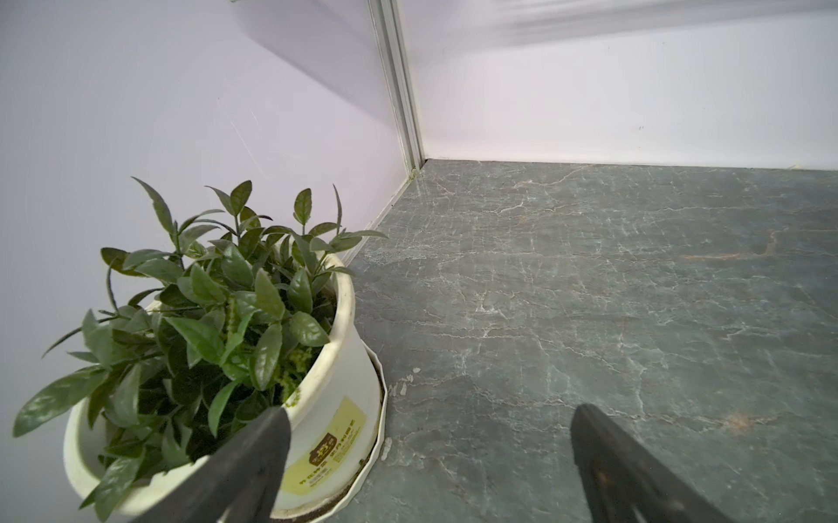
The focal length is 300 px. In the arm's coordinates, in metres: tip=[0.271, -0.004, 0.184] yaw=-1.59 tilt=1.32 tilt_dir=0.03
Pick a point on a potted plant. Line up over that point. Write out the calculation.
Potted plant: at (204, 317)
Where the gripper would land: below the picture
Gap right in the picture ≈ -0.107 m
Gap up in the picture ≈ 0.054 m
Picture right, in the arm's axes = (cos(yaw), sin(yaw)) = (cos(-1.59), sin(-1.59)) = (-0.019, -1.000)
Picture up, in the arm's axes = (-sin(yaw), cos(yaw)) = (1.000, -0.019)
Move = gap right × picture right + gap up × picture up = -0.107 × (-0.019, -1.000) + 0.054 × (1.000, -0.019) = (0.056, 0.106) m
Goal = tip + move = (0.271, -0.004) + (0.056, 0.106) = (0.327, 0.102) m
Length of the move = √(0.056² + 0.106²) = 0.120 m
Lined up to begin with (within 0.02 m)? 0.120 ≥ 0.02, so no
